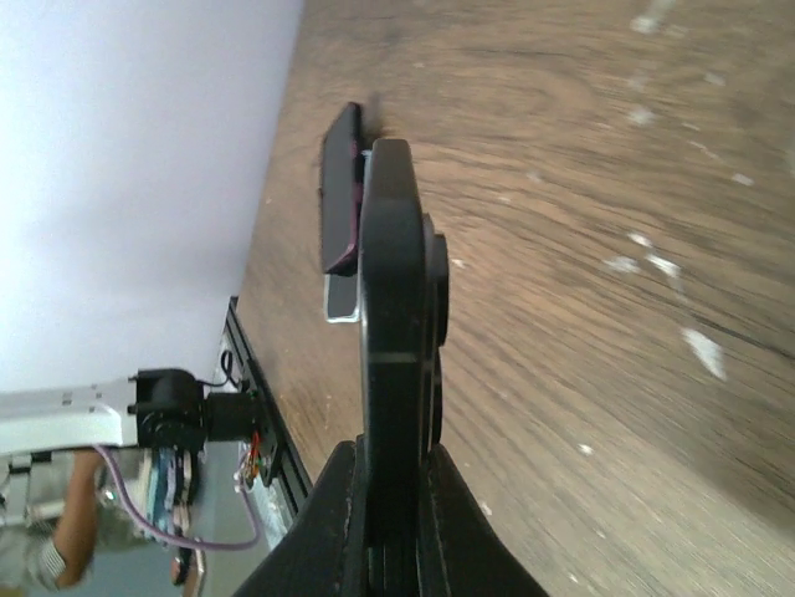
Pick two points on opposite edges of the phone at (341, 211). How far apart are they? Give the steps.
Physical span ~ 15.5 cm
Opposite edges: (341, 112), (341, 275)
Span in pixels = 275 - 112 = 163 px
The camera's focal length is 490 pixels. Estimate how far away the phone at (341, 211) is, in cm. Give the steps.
Distance from the camera = focal length * physical span / span in pixels = 490 * 15.5 / 163 = 46.6 cm
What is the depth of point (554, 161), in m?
0.257
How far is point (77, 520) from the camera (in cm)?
132.7
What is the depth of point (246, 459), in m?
0.633
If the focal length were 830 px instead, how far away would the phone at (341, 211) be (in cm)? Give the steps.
Distance from the camera = focal length * physical span / span in pixels = 830 * 15.5 / 163 = 78.9 cm
